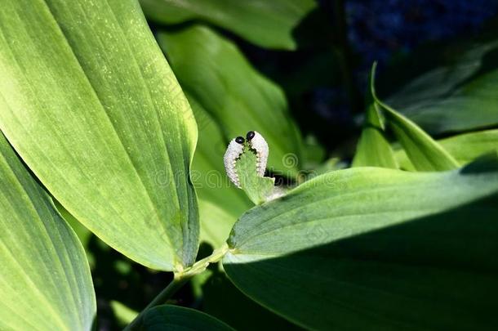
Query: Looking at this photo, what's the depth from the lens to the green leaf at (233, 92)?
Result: 31.5 centimeters
